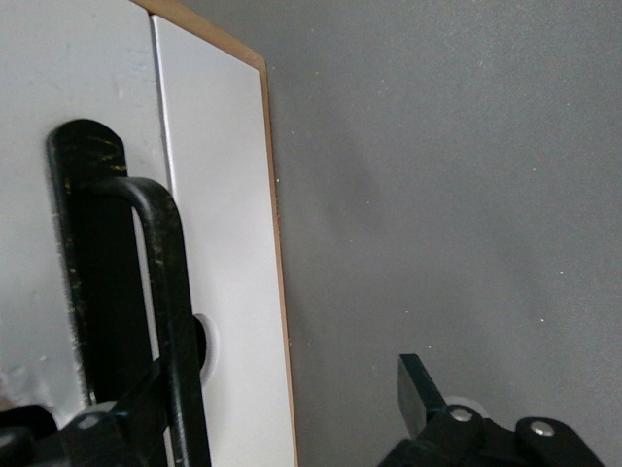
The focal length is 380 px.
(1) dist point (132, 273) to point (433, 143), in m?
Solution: It's about 0.194 m.
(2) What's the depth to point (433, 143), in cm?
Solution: Approximately 24.5 cm.
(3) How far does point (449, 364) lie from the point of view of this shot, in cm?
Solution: About 26.3 cm from the camera.
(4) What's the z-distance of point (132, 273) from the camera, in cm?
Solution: Around 15.1 cm.
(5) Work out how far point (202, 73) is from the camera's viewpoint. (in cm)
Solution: It's 19.9 cm away.
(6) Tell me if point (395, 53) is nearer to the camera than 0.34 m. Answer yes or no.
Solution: yes
